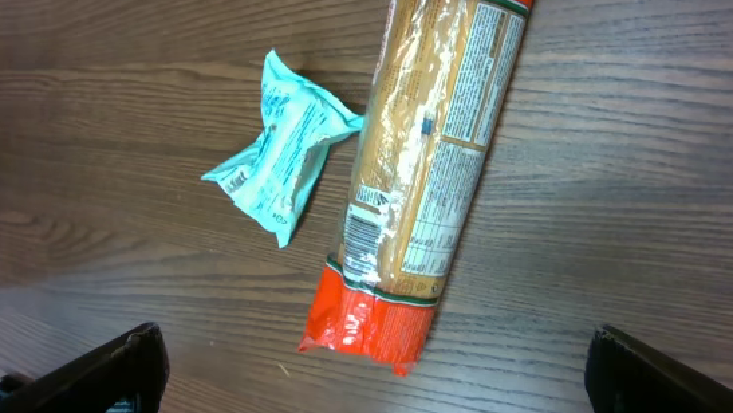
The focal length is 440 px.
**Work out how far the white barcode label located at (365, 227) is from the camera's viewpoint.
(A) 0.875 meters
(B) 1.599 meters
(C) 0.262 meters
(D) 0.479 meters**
C

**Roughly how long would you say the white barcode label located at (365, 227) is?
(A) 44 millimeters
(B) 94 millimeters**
A

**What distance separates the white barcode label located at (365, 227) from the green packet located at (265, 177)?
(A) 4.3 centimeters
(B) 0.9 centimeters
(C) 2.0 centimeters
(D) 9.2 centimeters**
D

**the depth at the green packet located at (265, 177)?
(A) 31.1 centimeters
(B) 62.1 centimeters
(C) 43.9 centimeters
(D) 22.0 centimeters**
A

